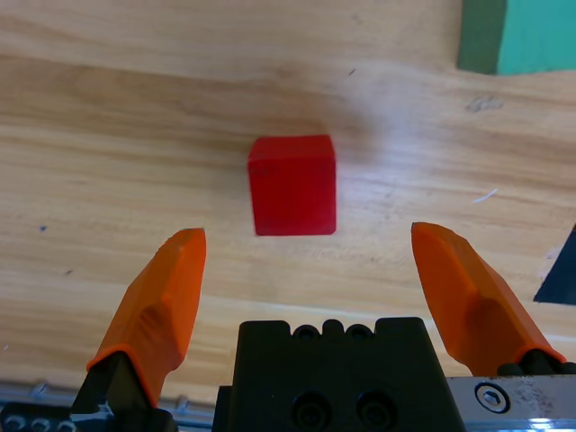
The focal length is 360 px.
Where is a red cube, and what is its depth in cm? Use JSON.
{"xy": [291, 168], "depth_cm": 15.8}
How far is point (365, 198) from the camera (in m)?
0.207
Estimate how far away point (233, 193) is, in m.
0.209
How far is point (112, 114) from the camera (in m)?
0.191
